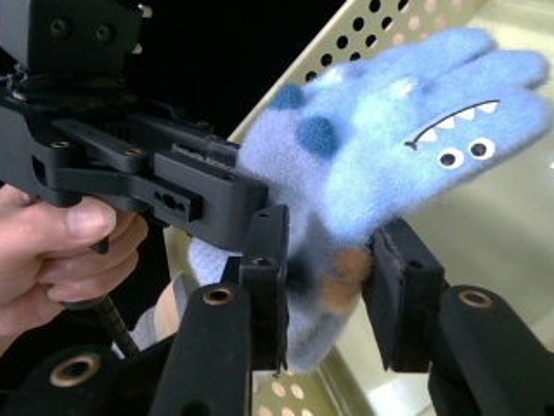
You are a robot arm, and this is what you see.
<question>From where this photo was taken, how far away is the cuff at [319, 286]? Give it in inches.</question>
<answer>approx. 3.6 in</answer>
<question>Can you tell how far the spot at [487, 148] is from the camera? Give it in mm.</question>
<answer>approx. 78 mm</answer>
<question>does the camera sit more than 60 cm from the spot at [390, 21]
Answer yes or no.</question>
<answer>no</answer>
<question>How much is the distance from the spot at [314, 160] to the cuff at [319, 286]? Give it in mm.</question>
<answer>approx. 32 mm</answer>
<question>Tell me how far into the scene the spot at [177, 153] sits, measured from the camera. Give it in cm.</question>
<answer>approx. 12.7 cm</answer>
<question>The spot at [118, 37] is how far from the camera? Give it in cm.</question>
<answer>approx. 17.1 cm</answer>
